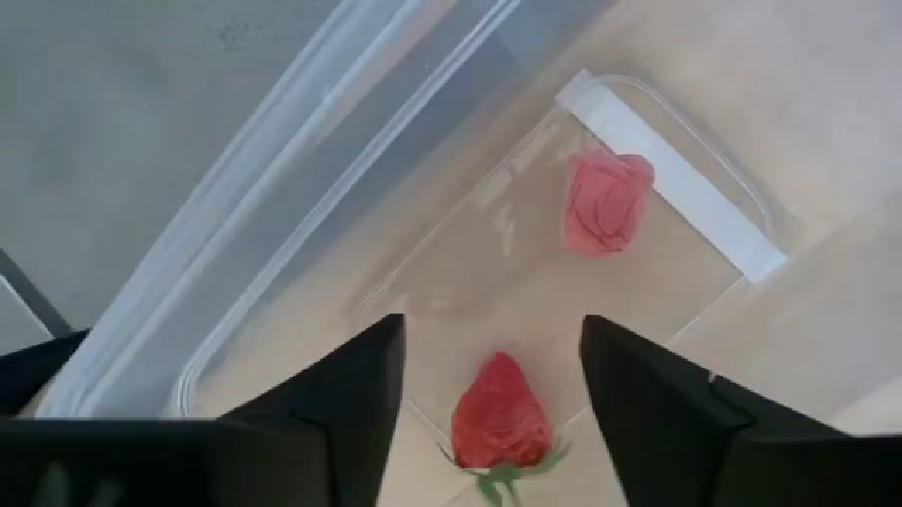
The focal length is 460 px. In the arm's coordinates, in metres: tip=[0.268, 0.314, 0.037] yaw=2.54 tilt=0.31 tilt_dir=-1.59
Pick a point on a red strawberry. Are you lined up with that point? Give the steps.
Red strawberry: at (499, 423)
Going straight down, the gripper lands at: (507, 306)
Offset right in the image ≈ -0.002 m
Offset up in the image ≈ -0.038 m
Image right, in the arm's axes = (cos(yaw), sin(yaw)) = (cos(2.54), sin(2.54)) = (-0.824, 0.566)
Image up, in the arm's axes = (-sin(yaw), cos(yaw)) = (-0.566, -0.824)
Move = offset right × image right + offset up × image up = -0.002 × (-0.824, 0.566) + (-0.038) × (-0.566, -0.824) = (0.023, 0.030) m
Goal = tip + move = (0.268, 0.314) + (0.023, 0.030) = (0.291, 0.344) m
Length of the move = √(0.023² + 0.030²) = 0.038 m
Lined up (within 0.02 m)? 0.038 ≥ 0.02, so no
